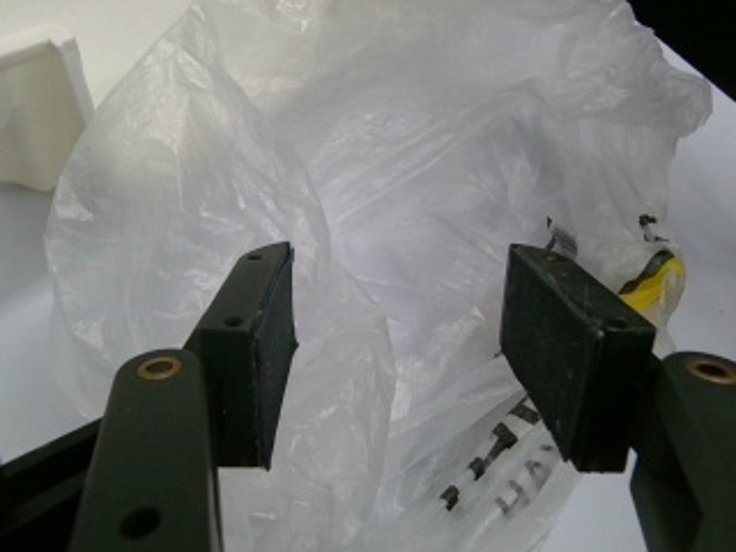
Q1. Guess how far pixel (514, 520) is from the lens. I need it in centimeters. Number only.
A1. 18.9

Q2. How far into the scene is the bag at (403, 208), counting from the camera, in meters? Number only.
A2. 0.254

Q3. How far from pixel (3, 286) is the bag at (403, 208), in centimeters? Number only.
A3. 17.3

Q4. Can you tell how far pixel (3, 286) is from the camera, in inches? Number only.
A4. 6.8

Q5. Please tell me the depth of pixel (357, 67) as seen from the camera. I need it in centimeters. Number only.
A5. 29.1

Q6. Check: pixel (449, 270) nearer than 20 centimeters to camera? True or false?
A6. False

